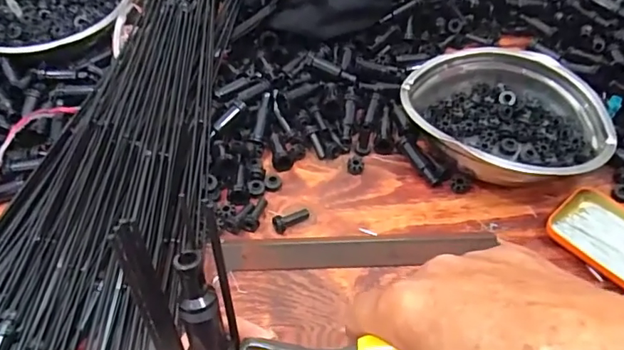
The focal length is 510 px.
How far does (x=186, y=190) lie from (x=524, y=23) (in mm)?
535

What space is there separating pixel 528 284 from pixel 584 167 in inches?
14.06

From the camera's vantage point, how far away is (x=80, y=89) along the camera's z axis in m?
0.64

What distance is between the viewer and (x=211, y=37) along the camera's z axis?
645 millimetres

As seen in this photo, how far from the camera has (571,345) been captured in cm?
15.9

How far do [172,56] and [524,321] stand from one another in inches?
21.46

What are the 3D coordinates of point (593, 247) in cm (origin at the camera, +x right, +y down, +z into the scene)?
(27.5, 7.1, 49.5)

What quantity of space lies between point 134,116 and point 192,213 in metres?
0.13

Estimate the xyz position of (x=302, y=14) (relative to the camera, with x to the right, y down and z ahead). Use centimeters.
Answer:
(-1.2, -20.8, 65.6)

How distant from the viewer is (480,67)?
1.880 feet

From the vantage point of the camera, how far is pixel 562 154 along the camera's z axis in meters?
0.56

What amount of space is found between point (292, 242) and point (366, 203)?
0.10 m

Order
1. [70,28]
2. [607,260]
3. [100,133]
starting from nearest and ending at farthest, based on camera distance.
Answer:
1. [607,260]
2. [100,133]
3. [70,28]

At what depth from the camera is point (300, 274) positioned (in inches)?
19.31

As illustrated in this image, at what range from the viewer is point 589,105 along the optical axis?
552 millimetres

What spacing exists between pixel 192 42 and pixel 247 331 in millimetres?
469

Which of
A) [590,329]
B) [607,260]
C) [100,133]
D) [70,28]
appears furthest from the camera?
[70,28]

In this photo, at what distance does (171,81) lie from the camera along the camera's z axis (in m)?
0.60

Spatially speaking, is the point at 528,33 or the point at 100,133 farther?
the point at 528,33

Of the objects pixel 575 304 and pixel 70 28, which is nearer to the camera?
pixel 575 304

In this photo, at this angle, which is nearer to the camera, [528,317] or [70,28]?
[528,317]

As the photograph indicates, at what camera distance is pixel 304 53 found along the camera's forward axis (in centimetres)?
67.2

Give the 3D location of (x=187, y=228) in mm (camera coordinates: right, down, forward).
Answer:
(-124, 54, 505)
